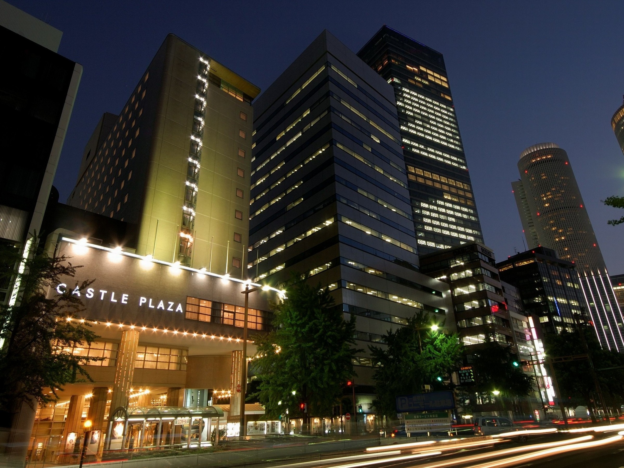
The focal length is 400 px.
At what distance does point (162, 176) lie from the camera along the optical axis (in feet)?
167

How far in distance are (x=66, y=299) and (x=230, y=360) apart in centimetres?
2815

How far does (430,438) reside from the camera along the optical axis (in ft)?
102

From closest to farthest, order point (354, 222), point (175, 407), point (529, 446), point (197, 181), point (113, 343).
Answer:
1. point (529, 446)
2. point (175, 407)
3. point (113, 343)
4. point (197, 181)
5. point (354, 222)

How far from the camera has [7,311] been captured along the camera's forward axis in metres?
21.2

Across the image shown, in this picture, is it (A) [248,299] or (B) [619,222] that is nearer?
(B) [619,222]

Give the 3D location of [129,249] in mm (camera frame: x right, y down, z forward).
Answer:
(-19860, 1739, 43188)

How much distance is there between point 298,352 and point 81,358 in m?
19.2

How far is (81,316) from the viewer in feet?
113

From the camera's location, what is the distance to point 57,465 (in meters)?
17.7

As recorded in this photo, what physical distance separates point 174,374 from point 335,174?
1904 inches

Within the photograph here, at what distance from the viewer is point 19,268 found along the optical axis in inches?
1254

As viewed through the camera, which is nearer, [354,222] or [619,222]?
[619,222]

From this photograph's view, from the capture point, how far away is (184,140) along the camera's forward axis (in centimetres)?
5509

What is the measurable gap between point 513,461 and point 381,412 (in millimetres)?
34040

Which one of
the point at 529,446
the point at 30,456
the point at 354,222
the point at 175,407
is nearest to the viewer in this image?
the point at 30,456

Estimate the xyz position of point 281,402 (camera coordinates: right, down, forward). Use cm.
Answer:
(-279, 1567, 3697)

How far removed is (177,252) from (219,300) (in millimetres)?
7964

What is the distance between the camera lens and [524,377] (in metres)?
64.7

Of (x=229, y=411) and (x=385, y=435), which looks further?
(x=229, y=411)

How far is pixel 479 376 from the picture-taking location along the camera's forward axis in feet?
209

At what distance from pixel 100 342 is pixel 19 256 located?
2113cm

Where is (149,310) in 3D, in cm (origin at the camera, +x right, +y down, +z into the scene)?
(-1634, 769, 3991)
